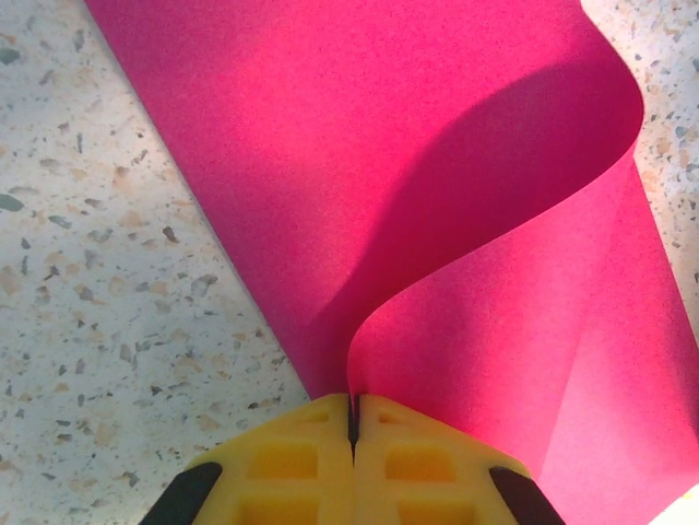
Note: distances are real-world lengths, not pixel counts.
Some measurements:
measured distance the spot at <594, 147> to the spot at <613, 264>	2.9 centimeters
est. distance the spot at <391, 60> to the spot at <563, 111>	4.2 centimeters
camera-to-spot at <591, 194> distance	9.9 centimeters
